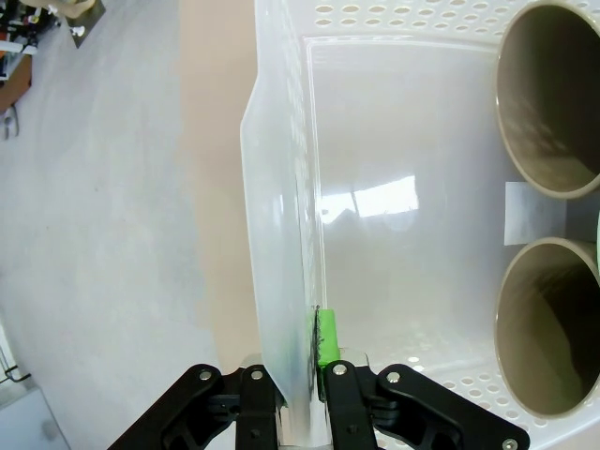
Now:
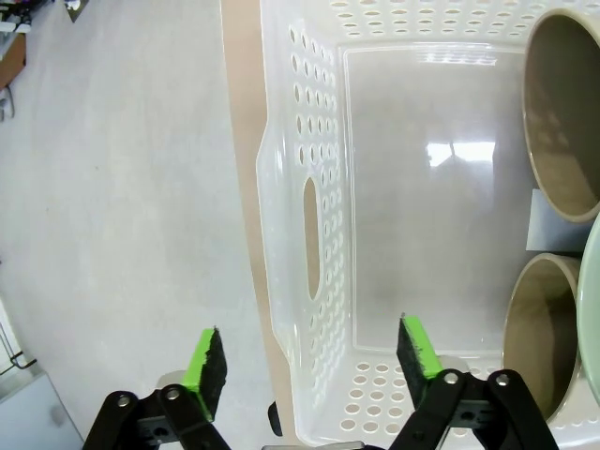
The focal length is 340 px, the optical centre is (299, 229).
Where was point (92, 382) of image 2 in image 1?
[84, 397]
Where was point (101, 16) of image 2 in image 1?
[104, 43]
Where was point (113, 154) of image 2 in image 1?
[112, 176]
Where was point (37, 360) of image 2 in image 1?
[31, 374]
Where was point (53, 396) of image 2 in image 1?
[46, 410]
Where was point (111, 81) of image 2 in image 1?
[111, 106]
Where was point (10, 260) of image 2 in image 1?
[9, 274]
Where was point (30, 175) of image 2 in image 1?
[32, 193]
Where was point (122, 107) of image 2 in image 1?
[121, 132]
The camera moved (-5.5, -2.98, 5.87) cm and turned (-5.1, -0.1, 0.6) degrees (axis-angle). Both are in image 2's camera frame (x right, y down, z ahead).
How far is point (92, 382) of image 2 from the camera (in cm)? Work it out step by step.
Same point in image 1: (84, 397)
Lens distortion: too large to triangulate
Depth ≈ 192.1 cm
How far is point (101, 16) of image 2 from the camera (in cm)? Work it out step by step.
Same point in image 1: (104, 43)
Lens distortion: too large to triangulate
Depth ≈ 118.3 cm
